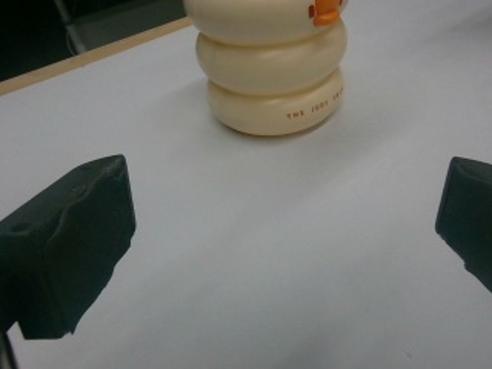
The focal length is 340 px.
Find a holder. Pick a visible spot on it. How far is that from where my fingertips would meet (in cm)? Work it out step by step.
Where the fingertips would meet: pixel (277, 170), depth ≈ 10.8 cm
Holder: pixel (272, 73), depth ≈ 19.7 cm
Ahead = object depth - fingertip depth = 19.7 - 10.8 = 8.9 cm
Right of the fingertips ≈ 0.1 cm
Down from the fingertips ≈ -6.1 cm
Straight-line distance = √(ahead² + right² + down²) = √(8.9² + 0.1² + (-6.1)²) = 10.8 cm
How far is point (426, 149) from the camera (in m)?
0.21
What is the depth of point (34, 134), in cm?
27.3
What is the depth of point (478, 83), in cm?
26.3
